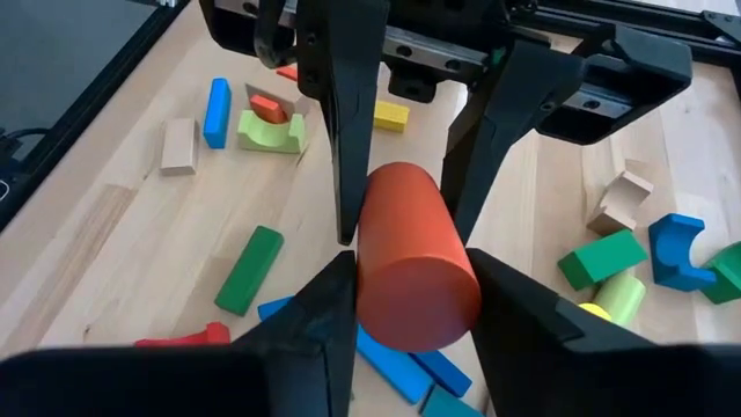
With sorted(objs, key=lambda o: -o.x), would the green cylinder near (621, 293) appear before or after a detection at the image's centre column?
Answer: Before.
Suppose a caption reads 'the green cylinder near (621, 293) appears on the right side of the red cylinder near (418, 291)'. Is the caption correct?
Answer: Yes.
In the OpenGL convention, where the camera looks down the negative z axis, which object has a z value nearer to zero, the green cylinder near (621, 293) or the red cylinder near (418, 291)?
Answer: The red cylinder.
If a flash went off at the camera, which object would its light reach first, the green cylinder near (621, 293) or the red cylinder near (418, 291)?
Answer: The red cylinder.
